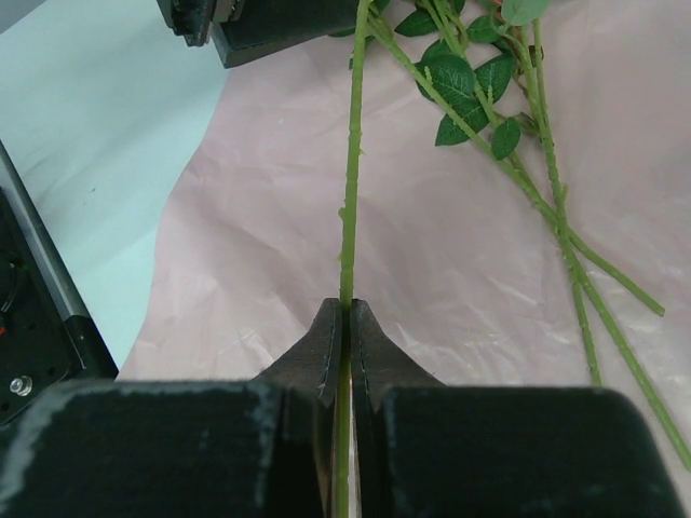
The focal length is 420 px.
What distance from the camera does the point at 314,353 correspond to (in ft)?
0.311

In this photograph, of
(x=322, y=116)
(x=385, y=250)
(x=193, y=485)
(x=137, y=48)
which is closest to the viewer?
(x=193, y=485)

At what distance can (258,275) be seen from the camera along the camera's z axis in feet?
0.948

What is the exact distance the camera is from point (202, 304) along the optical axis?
291 millimetres

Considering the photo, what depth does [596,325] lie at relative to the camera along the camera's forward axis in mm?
247

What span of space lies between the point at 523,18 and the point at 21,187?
0.422 metres

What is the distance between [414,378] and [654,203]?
25.8cm

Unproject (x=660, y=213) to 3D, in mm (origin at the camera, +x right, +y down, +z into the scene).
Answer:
(190, -30, 256)

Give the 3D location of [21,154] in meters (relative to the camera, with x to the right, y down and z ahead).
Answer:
(-0.293, -0.096, 0.371)

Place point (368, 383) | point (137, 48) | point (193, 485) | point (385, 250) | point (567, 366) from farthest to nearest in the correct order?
point (137, 48) → point (385, 250) → point (567, 366) → point (368, 383) → point (193, 485)

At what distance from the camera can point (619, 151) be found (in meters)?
0.272

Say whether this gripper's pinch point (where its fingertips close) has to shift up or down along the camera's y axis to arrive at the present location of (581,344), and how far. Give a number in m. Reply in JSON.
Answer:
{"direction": "down", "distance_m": 0.031}

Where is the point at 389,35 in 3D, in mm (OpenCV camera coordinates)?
(30, -174, 321)

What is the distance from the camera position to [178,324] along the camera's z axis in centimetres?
29.2

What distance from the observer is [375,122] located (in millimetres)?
313

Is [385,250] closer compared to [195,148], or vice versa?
[385,250]

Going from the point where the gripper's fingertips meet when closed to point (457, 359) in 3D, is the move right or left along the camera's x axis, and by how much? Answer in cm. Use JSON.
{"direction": "right", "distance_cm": 6.6}

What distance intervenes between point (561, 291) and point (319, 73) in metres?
0.241

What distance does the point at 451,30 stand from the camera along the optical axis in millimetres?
308

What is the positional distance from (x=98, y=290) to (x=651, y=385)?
371 mm

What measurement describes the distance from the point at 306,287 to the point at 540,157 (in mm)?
180

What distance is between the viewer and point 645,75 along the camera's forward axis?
282 mm

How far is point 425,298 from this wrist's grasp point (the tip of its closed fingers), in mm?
129

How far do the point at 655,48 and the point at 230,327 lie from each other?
1.124 feet

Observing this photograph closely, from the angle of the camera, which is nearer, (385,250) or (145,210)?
(385,250)

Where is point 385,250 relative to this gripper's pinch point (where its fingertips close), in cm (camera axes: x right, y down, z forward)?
(2.5, -2.5, 13.3)

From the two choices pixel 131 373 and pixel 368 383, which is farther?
pixel 131 373
